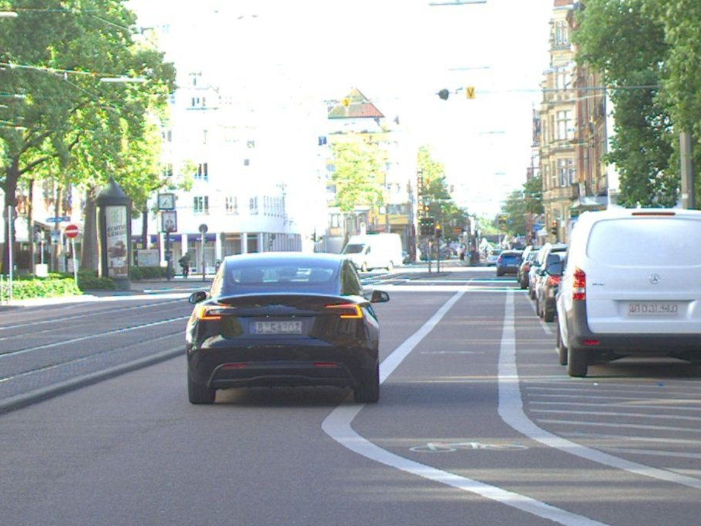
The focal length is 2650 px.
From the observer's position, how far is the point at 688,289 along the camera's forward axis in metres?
29.3

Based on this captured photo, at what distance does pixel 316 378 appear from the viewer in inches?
957

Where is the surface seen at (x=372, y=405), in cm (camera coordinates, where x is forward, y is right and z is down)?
(2646, 22, 141)

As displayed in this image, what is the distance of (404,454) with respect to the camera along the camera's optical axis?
65.5ft

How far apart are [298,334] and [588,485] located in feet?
23.5

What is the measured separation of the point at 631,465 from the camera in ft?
62.3

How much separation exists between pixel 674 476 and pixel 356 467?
229cm

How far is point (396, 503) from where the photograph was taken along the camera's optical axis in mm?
16333

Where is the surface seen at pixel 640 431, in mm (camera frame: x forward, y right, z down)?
(22249, 2435, 1406)

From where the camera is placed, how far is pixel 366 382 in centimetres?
2444

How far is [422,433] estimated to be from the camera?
22114mm

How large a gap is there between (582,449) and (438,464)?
4.95 ft

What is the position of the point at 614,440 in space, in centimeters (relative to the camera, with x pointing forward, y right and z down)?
(2110, 210, 140)

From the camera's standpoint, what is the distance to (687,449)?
66.6 ft

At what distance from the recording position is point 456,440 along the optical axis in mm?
21276
